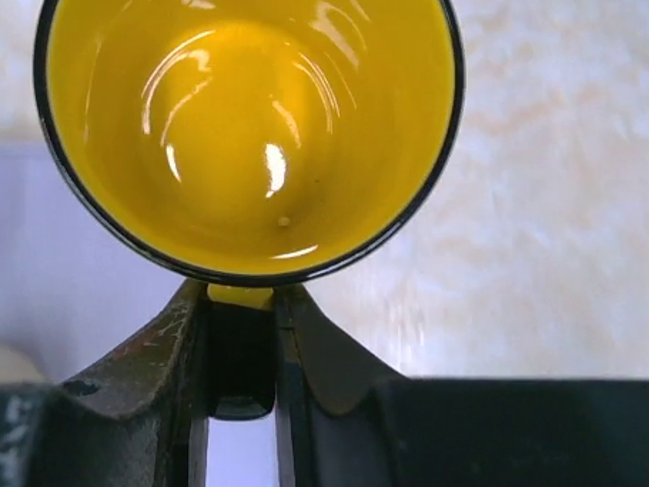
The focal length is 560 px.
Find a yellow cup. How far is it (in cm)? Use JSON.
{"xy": [246, 74], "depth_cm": 16.4}
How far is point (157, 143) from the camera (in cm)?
16.1
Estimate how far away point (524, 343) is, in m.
0.290
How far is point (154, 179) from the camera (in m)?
0.159
